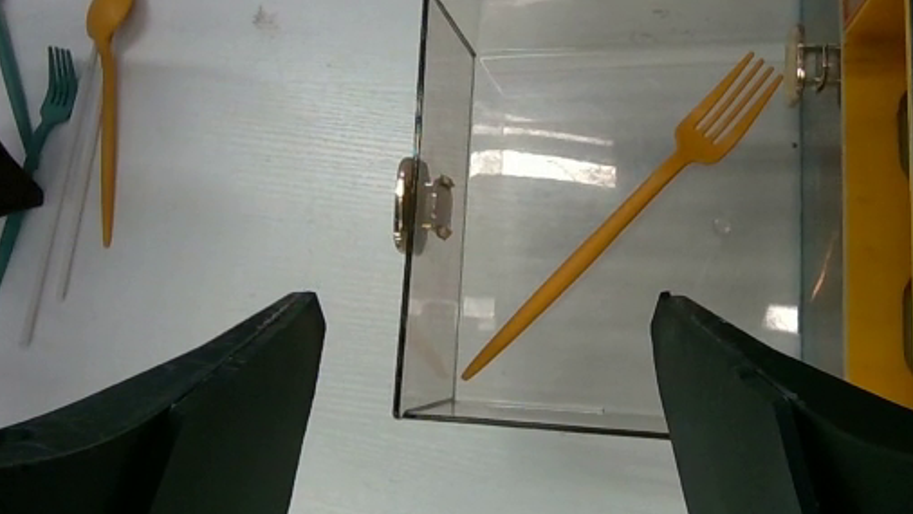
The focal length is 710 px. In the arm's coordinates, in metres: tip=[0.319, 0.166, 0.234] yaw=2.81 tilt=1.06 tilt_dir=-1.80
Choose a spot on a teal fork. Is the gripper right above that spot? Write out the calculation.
Teal fork: pixel (58, 105)
Going straight down, the gripper lands at: (570, 333)
Error right in the picture: about -0.327 m
Error up in the picture: about 0.150 m
Picture right, in the arm's axes = (cos(yaw), sin(yaw)) = (cos(2.81), sin(2.81)) = (-0.946, 0.326)
Picture up, in the arm's axes = (-sin(yaw), cos(yaw)) = (-0.326, -0.946)
Move = error right * picture right + error up * picture up = -0.327 * (-0.946, 0.326) + 0.150 * (-0.326, -0.946) = (0.260, -0.249) m
Target = tip + move = (0.319, 0.166) + (0.260, -0.249) = (0.579, -0.083) m
Distance to move = sqrt(0.260^2 + (-0.249)^2) = 0.360 m
Lined up (within 0.02 m)? 0.360 >= 0.02, so no
